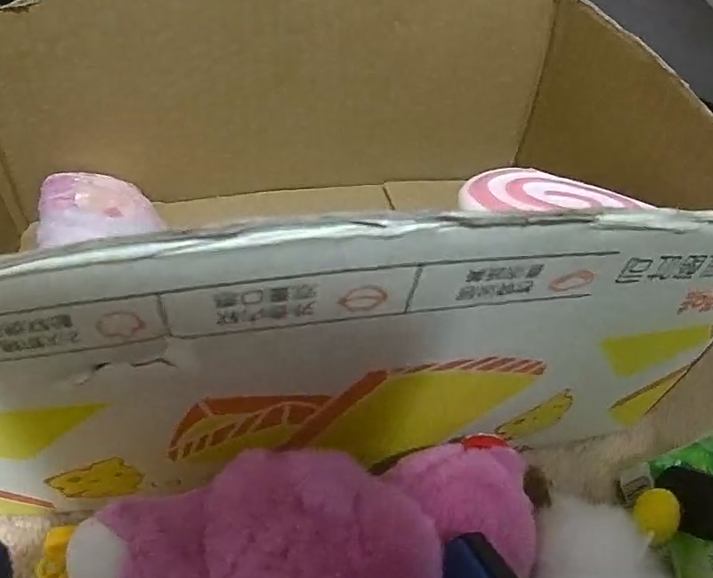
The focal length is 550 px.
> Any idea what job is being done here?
It looks like soft toys are being moved into or out of a box.
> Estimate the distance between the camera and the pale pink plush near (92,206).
0.176 m.
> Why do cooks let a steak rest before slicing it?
Resting helps the meat hold on to its juices when it's cut.
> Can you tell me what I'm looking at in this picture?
A printed cardboard box holds a couple of pink and white items, with fuzzy pink plush and other colorful things in front of it.
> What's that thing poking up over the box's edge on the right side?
It's a pink and white object with a swirl pattern, like a lollipop.
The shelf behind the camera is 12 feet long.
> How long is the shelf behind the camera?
12 feet.
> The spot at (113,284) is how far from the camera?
0.073 m.
